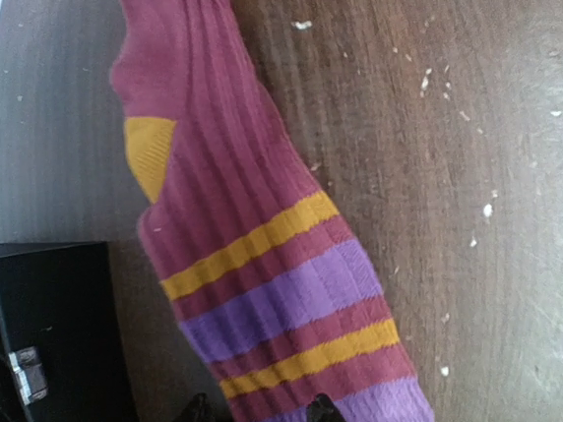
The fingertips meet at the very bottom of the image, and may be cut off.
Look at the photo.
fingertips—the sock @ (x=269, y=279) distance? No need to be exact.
around 50 millimetres
